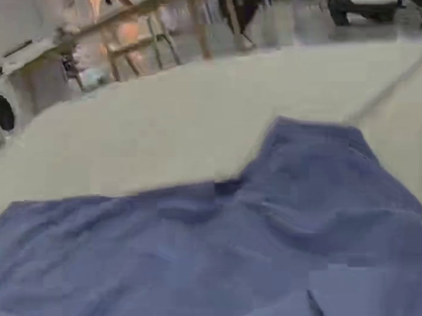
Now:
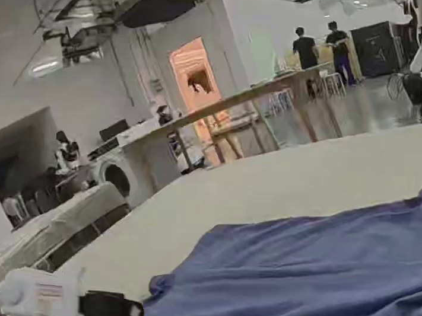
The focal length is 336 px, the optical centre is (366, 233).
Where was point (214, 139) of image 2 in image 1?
[111, 58]
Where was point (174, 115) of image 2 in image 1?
[73, 33]
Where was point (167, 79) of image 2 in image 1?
out of view
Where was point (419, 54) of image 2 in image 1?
out of view
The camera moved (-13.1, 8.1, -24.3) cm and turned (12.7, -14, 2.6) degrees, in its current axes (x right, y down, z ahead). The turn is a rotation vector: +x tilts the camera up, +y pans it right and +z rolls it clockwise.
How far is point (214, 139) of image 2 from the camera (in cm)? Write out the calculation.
Match in image 1: (111, 58)
Lens distortion: too large to triangulate
Depth by eye ~ 325.1 cm
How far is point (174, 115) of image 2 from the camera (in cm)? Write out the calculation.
Match in image 1: (73, 33)
Lens distortion: too large to triangulate
Depth by eye ~ 373.1 cm
